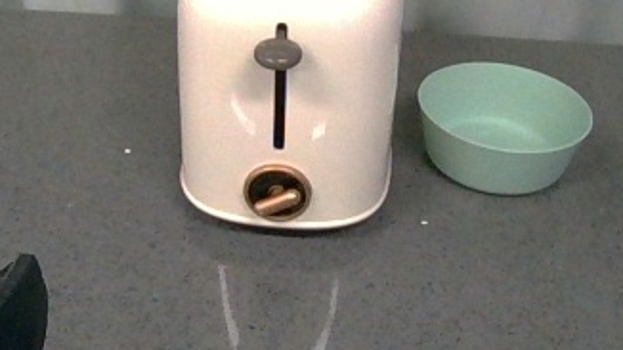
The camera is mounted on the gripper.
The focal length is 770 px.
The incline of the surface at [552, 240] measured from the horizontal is 0°.
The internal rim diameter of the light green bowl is 11.8 cm.
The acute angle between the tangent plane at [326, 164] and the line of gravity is 1°.
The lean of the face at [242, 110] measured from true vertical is 1°.
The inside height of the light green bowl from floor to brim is 4.2 cm.
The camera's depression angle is 35°.
